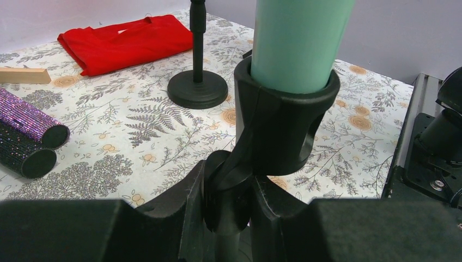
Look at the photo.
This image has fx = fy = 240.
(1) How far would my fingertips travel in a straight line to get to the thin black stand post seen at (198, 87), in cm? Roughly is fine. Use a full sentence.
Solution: The thin black stand post seen at (198, 87) lies roughly 29 centimeters from the fingertips.
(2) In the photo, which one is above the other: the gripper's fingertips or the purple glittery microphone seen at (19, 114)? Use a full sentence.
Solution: The purple glittery microphone seen at (19, 114) appears above the gripper's fingertips in the photo.
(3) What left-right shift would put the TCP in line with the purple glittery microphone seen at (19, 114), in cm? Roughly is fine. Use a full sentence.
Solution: The left-right offset of the purple glittery microphone seen at (19, 114) with respect to the end effector is 27 centimeters to the left.
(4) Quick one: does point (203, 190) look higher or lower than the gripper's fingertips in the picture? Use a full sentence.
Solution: Point (203, 190) is lower in the picture.
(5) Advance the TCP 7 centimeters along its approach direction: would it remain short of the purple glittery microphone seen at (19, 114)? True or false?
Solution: True.
